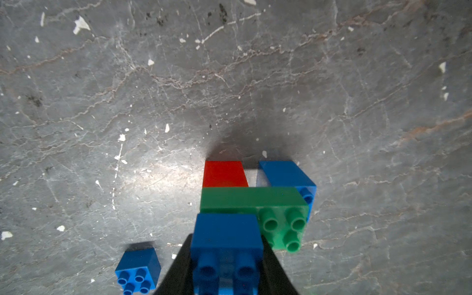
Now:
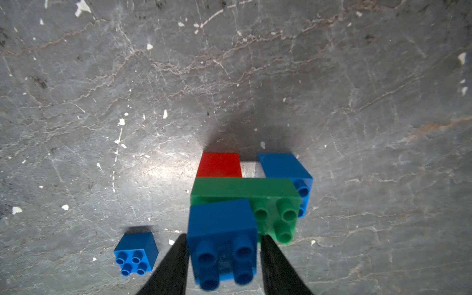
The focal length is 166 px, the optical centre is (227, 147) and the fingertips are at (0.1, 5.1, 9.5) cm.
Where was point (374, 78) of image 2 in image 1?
[366, 87]
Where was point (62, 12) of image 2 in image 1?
[59, 29]
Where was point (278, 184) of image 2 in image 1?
[285, 193]
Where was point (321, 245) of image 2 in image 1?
[323, 248]
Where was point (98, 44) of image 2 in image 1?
[98, 60]
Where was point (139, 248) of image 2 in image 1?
[142, 266]
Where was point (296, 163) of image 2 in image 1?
[298, 171]
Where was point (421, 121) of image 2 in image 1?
[410, 125]
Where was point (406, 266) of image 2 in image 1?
[403, 261]
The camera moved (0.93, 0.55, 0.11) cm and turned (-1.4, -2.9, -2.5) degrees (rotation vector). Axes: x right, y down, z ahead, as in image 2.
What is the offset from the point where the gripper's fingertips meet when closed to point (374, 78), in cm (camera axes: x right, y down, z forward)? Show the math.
Same point in image 1: (366, 87)
Lens distortion: small
Without the rotation = (366, 87) rotated by (1.4, 2.9, 2.5) degrees = (385, 86)
Parallax in x = 385 - 374 = 11 px
Pixels from centre = 385 - 227 = 158 px
Depth = (focal length × move right - pixels from centre × move ahead) / parallax = (166 × 0.93 - 158 × 0.11) / 11 = (154.38 - 17.38) / 11 = 137 / 11 = 12.5 cm
Right of the camera ≈ 11.1 cm
Down from the camera ≈ -4.9 cm
Offset = (right, down, depth) - fingertips = (11.1, -4.9, 12.5) - (0.1, 5.1, 9.5) = (11.0, -10.0, 3.0) cm
Would closing now pinch that exact spot? no
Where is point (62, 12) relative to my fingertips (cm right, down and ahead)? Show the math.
Same point in image 1: (59, 29)
Lens distortion: small
Without the rotation = (59, 29) rotated by (1.4, 2.9, 2.5) degrees = (78, 22)
Parallax in x = 78 - 62 = 16 px
Pixels from centre = 78 - 227 = -149 px
Depth = (focal length × move right - pixels from centre × move ahead) / parallax = (166 × 0.93 - (-149) × 0.11) / 16 = (154.38 - (-16.39)) / 16 = 170.77 / 16 = 10.7 cm
Right of the camera ≈ -10.7 cm
Down from the camera ≈ -8.3 cm
Offset = (right, down, depth) - fingertips = (-10.7, -8.3, 10.7) - (0.1, 5.1, 9.5) = (-10.8, -13.4, 1.2) cm
Would closing now pinch that exact spot? no
